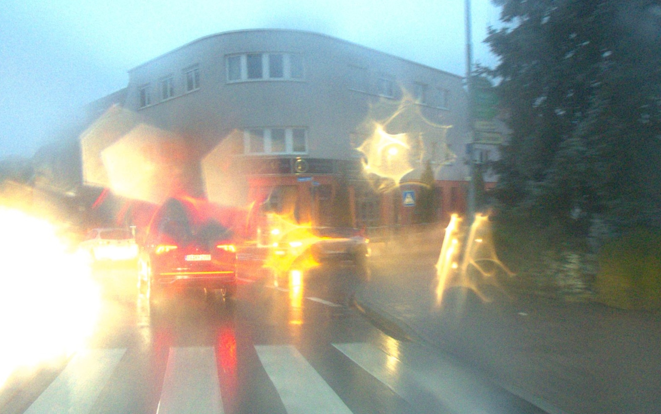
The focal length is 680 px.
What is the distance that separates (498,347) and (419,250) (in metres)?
30.4

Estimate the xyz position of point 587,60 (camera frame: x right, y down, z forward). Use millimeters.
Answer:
(5209, -2816, 13850)

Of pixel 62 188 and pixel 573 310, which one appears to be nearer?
pixel 573 310

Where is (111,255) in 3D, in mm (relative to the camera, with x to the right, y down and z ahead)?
(-8242, 1727, 25860)

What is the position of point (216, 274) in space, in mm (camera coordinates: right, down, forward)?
(-2222, 1249, 13403)

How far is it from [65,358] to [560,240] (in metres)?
11.4

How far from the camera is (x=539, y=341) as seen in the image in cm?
837

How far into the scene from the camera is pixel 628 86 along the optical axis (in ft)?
44.8

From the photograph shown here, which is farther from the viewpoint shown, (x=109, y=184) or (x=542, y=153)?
(x=109, y=184)

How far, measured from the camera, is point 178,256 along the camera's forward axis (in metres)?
13.2

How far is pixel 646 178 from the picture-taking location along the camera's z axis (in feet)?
46.4

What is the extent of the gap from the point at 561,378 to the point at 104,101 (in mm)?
46941

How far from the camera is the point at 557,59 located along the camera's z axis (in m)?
15.4

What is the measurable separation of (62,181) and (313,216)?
3605 cm

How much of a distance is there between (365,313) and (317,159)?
2053cm

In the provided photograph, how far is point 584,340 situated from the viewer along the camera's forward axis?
325 inches

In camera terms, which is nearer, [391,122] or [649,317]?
[649,317]

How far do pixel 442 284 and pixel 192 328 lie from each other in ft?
17.4

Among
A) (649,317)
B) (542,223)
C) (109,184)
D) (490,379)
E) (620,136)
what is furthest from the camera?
(109,184)

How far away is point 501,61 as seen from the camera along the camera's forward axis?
16738mm

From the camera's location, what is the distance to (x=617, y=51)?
1372cm

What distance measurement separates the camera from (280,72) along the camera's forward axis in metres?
34.5

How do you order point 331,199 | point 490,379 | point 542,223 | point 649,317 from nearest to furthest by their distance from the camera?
point 490,379
point 649,317
point 542,223
point 331,199
